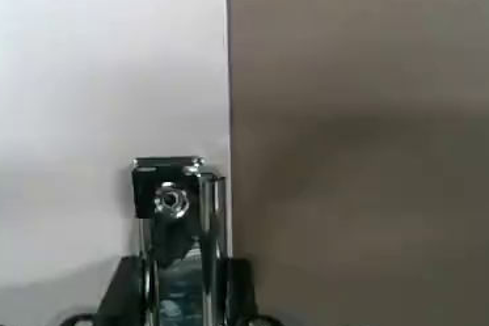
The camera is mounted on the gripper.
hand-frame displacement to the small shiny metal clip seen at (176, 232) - Left 0.3 cm; up 2.0 cm; back 0.8 cm
